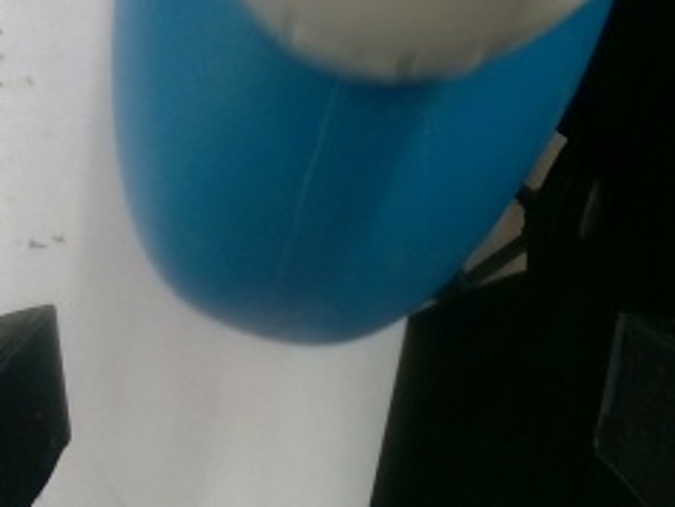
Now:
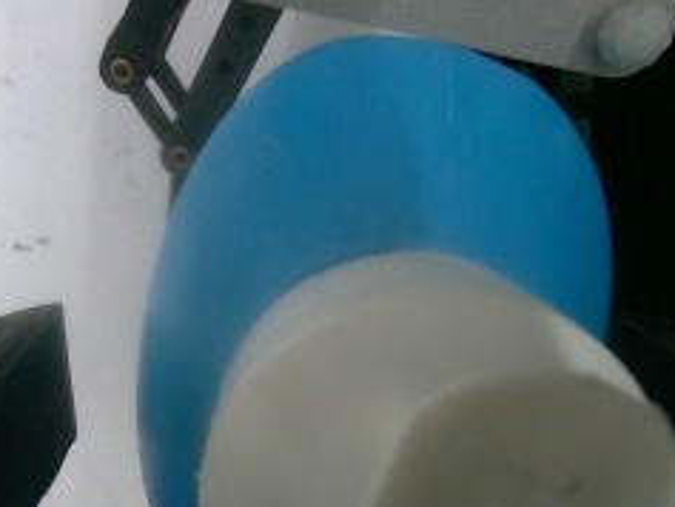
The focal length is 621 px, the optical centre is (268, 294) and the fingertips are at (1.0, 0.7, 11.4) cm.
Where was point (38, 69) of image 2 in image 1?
[60, 69]
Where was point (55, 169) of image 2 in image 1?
[73, 167]
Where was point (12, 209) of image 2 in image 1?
[30, 206]
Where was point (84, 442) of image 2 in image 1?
[83, 445]
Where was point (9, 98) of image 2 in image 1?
[30, 97]
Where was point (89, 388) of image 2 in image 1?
[100, 388]
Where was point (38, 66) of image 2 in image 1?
[60, 66]
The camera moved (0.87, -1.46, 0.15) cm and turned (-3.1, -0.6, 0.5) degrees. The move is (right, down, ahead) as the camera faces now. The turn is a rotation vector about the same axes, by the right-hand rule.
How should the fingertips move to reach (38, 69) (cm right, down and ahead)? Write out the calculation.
In image 1: (60, 69)
Lens distortion: small
With the camera's turn undone = (60, 69) rotated by (3.1, 0.6, -0.5) degrees = (61, 33)
Shift in y = 33 - 69 = -36 px
Pixels from centre = 33 - 294 = -261 px
Depth = (focal length × move down - pixels from centre × move ahead) / shift = (621 × (-1.46) - (-261) × 0.15) / (-36) = (-906.66 - (-39.15)) / (-36) = -867.51 / (-36) = 24.1 cm
Right of the camera = (x - centre x) × depth / focal length = (38 - 268) × 24.1 / 621 = -8.9 cm
Down from the camera = (y - centre y) × depth / focal length = (69 - 294) × 24.1 / 621 = -8.7 cm
From the fingertips = (right, down, depth) - fingertips = (-8.9, -8.7, 24.1) - (1.0, 0.7, 11.4) = (-9.9, -9.4, 12.7) cm
Would the fingertips close on that exact spot? no
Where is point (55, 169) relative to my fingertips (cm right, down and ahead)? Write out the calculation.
In image 1: (73, 167)
Lens distortion: small
With the camera's turn undone = (73, 167) rotated by (3.1, 0.6, -0.5) degrees = (76, 134)
Shift in y = 134 - 169 = -35 px
Pixels from centre = 134 - 294 = -160 px
Depth = (focal length × move down - pixels from centre × move ahead) / shift = (621 × (-1.46) - (-160) × 0.15) / (-35) = (-906.66 - (-24)) / (-35) = -882.66 / (-35) = 25.2 cm
Right of the camera = (x - centre x) × depth / focal length = (55 - 268) × 25.2 / 621 = -8.6 cm
Down from the camera = (y - centre y) × depth / focal length = (169 - 294) × 25.2 / 621 = -5.1 cm
From the fingertips = (right, down, depth) - fingertips = (-8.6, -5.1, 25.2) - (1.0, 0.7, 11.4) = (-9.6, -5.8, 13.8) cm
Would the fingertips close on that exact spot? no
